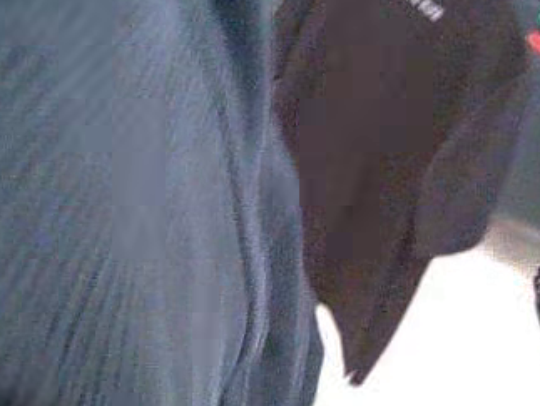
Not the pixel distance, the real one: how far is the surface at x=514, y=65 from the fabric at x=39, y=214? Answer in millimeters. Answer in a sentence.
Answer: In the real scene, the surface at x=514, y=65 and the fabric at x=39, y=214 are separated by 710 millimeters, point to point.
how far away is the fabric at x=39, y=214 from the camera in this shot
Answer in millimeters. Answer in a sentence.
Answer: The distance between the lens and the fabric at x=39, y=214 is 64 millimeters.
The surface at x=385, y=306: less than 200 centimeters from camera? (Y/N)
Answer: Y
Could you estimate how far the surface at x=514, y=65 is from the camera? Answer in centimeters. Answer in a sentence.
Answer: From where the picture was taken, the surface at x=514, y=65 is about 70.4 centimeters away.
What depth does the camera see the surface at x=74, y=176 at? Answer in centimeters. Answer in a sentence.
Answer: In this image, the depth of the surface at x=74, y=176 is roughly 6.5 centimeters.
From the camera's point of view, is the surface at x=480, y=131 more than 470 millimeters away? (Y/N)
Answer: Y
